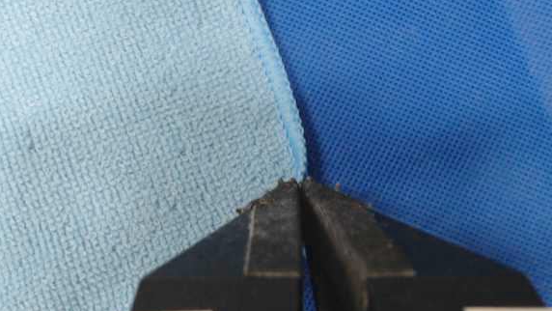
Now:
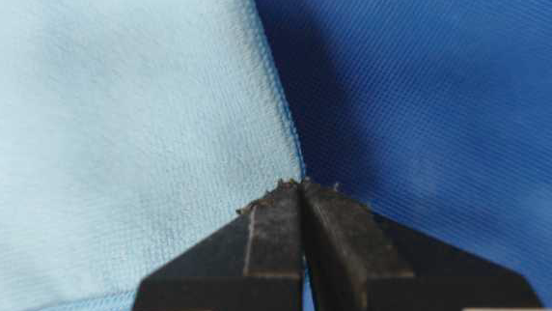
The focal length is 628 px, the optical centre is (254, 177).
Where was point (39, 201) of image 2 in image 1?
out of view
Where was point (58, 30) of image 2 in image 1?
out of view
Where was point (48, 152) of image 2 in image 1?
out of view
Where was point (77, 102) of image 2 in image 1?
out of view
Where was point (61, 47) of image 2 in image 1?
out of view
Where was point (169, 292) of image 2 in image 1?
on the gripper
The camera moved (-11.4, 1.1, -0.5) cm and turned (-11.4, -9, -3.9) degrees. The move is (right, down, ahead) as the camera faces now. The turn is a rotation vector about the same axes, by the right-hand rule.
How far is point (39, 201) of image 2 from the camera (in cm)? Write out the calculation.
Match in image 1: out of view, so can't triangulate
Estimated depth: about 16.7 cm
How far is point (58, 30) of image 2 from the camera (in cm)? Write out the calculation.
Match in image 1: out of view, so can't triangulate
Estimated depth: about 16.6 cm
